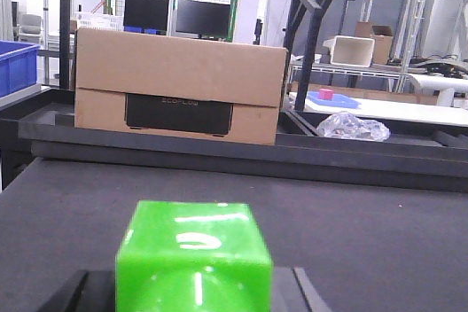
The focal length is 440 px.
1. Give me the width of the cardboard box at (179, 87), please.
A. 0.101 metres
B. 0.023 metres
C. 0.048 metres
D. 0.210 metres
D
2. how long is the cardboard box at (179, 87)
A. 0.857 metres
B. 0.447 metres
B
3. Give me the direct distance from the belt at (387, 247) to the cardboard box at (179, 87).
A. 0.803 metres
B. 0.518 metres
B
